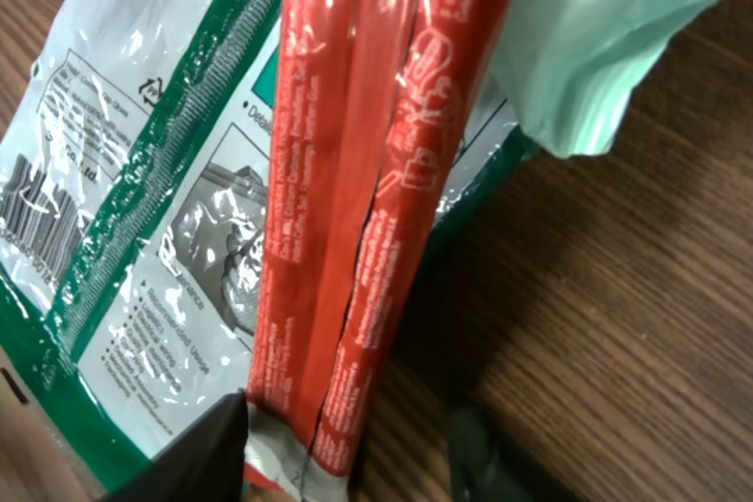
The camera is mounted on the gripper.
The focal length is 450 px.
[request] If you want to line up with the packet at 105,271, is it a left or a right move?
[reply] Left
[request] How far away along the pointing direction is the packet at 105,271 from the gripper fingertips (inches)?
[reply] 1.8 in
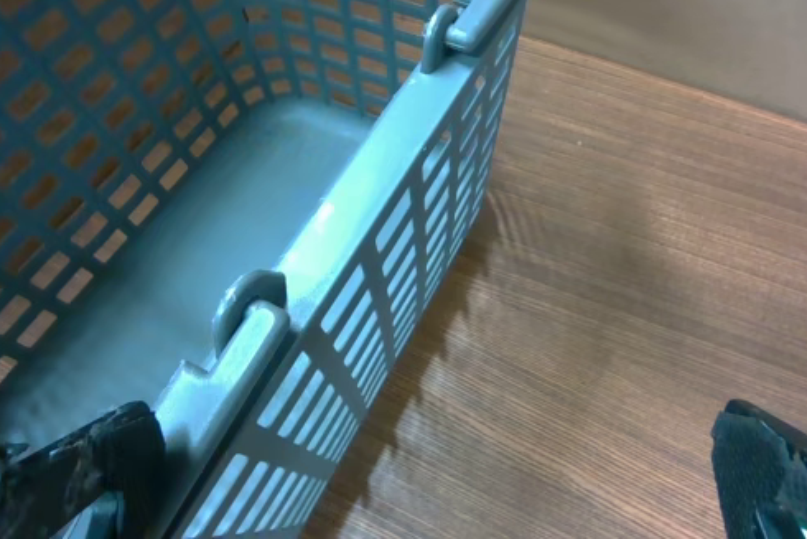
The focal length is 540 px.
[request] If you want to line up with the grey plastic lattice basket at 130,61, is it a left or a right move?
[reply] Left
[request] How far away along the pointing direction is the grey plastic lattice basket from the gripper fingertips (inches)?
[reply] 12.2 in
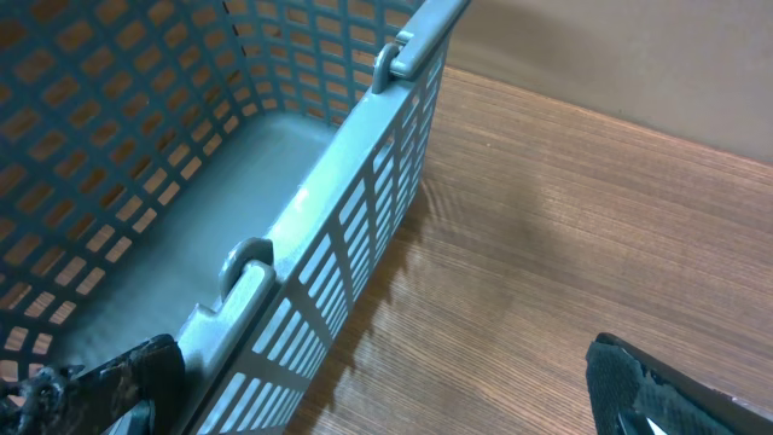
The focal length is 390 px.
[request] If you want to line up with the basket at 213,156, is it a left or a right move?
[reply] Left
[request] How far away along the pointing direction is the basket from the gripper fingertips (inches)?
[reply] 14.7 in
